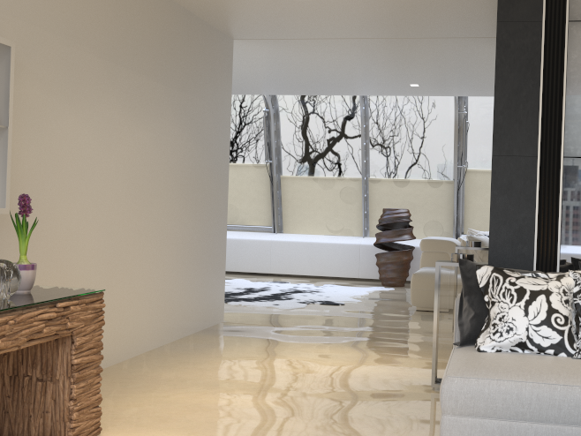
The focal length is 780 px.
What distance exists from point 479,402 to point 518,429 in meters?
0.22

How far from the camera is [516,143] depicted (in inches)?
197

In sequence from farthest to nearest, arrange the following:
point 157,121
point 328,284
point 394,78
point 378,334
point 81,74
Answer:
point 328,284 > point 394,78 > point 378,334 > point 157,121 > point 81,74

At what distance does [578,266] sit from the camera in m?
4.92

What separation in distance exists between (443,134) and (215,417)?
9.02 metres

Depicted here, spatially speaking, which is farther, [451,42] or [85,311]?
[451,42]

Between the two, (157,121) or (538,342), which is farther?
(157,121)

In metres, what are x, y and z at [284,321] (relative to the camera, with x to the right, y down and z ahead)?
(-0.06, 1.09, 8.23)

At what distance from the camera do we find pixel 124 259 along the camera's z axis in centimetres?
595

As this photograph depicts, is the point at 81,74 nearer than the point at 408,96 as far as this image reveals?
Yes

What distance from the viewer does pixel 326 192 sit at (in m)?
13.4

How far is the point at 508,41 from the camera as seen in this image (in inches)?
198

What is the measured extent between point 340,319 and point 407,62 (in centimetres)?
301

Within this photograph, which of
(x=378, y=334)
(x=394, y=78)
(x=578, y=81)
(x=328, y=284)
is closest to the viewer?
(x=578, y=81)

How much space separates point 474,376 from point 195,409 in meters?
1.74

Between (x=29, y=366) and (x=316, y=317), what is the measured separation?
4.99 metres

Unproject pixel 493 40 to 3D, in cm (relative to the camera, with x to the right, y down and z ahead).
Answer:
(197, -173, 750)

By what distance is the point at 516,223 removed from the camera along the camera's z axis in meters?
5.02

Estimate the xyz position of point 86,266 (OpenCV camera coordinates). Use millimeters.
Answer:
(-1379, 327, 5435)

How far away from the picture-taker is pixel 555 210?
4.96m

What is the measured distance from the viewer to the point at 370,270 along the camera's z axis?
12.9 m

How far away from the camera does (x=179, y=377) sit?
18.0 feet

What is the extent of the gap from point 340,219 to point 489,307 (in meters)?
9.13
